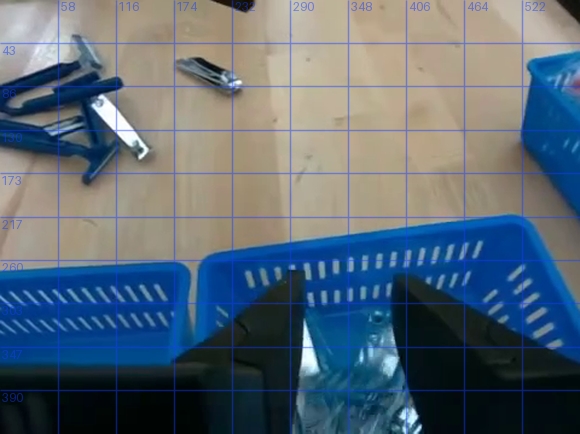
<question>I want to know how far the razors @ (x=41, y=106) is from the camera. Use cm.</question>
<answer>34.1</answer>
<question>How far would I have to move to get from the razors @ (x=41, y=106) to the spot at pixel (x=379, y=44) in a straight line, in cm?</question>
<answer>30.6</answer>
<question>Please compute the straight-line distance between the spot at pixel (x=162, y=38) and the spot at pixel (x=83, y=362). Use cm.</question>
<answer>32.3</answer>
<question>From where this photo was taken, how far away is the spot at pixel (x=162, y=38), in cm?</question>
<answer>40.2</answer>
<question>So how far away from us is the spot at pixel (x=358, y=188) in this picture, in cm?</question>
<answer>26.9</answer>
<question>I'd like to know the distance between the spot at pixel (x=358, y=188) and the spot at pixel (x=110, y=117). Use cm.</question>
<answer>20.5</answer>
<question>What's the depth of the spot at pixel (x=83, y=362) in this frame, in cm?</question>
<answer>21.2</answer>
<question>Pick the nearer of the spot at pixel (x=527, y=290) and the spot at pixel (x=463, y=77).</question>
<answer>spot at pixel (x=527, y=290)</answer>
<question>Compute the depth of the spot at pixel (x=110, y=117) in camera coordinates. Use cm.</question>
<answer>31.8</answer>
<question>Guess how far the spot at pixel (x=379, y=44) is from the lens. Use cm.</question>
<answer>36.6</answer>
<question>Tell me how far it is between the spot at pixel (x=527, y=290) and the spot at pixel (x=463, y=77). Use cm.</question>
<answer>22.4</answer>
